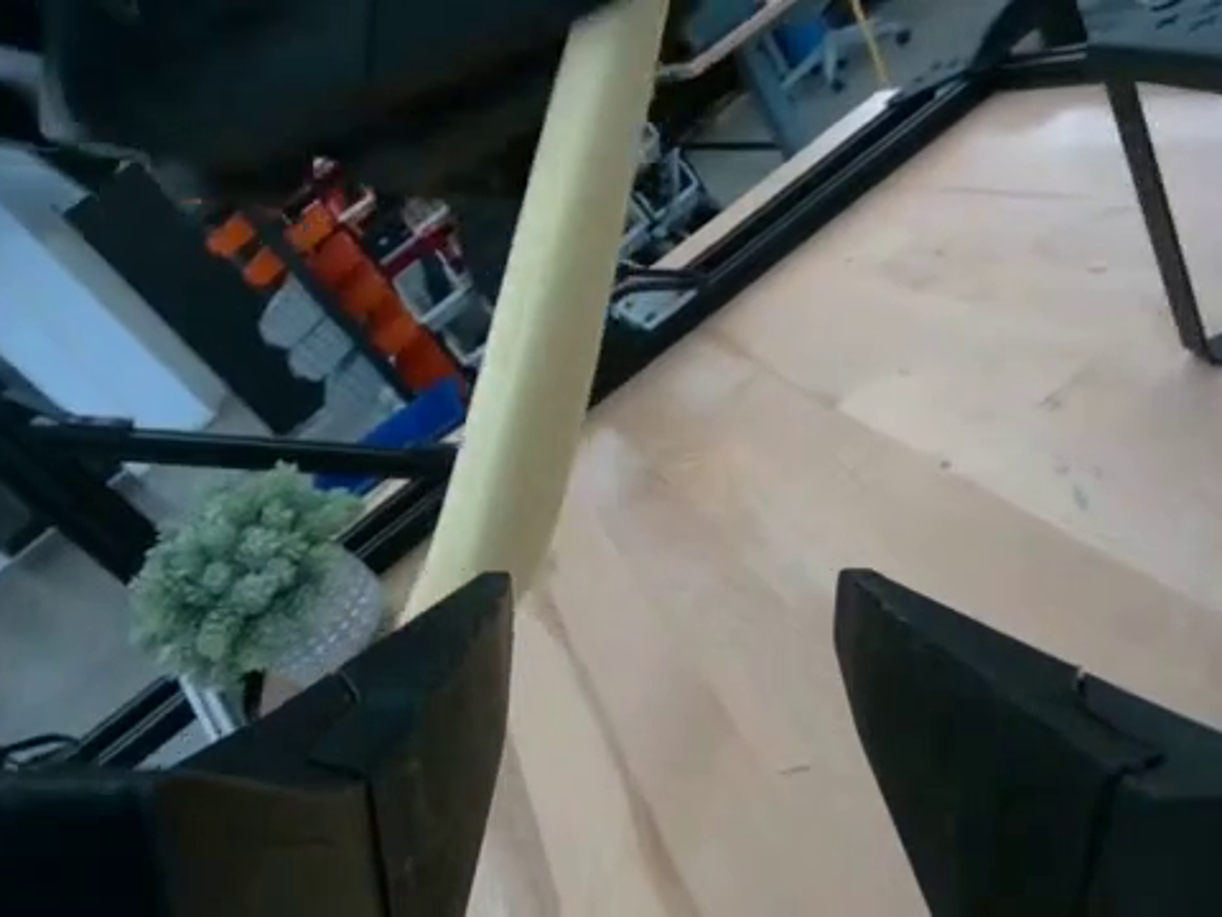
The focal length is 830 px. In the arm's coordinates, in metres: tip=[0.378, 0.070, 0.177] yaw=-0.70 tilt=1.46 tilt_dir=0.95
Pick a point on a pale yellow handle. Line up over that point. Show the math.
Pale yellow handle: pixel (535, 332)
Where the gripper would land: below the picture
Error right in the picture ≈ 0.004 m
Error up in the picture ≈ 0.017 m
Picture right, in the arm's axes = (cos(yaw), sin(yaw)) = (cos(-0.70), sin(-0.70)) = (0.765, -0.644)
Picture up, in the arm's axes = (-sin(yaw), cos(yaw)) = (0.644, 0.765)
Move = error right × picture right + error up × picture up = 0.004 × (0.765, -0.644) + 0.017 × (0.644, 0.765) = (0.014, 0.010) m
New position = tip + move = (0.378, 0.070) + (0.014, 0.010) = (0.392, 0.080) m
Length of the move = √(0.014² + 0.010²) = 0.017 m
Lined up before the move (within 0.02 m)? 0.017 < 0.02, so yes
